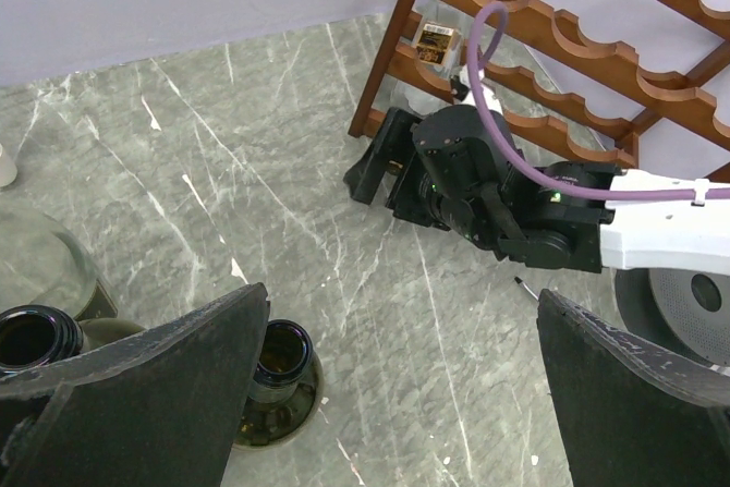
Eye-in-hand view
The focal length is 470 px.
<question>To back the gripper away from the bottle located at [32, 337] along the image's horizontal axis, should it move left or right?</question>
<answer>right</answer>
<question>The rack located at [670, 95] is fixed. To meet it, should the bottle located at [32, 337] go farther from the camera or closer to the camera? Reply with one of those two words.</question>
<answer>farther</answer>
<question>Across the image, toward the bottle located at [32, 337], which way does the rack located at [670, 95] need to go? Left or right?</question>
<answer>left</answer>
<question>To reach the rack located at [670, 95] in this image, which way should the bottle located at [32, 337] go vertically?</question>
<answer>up</answer>
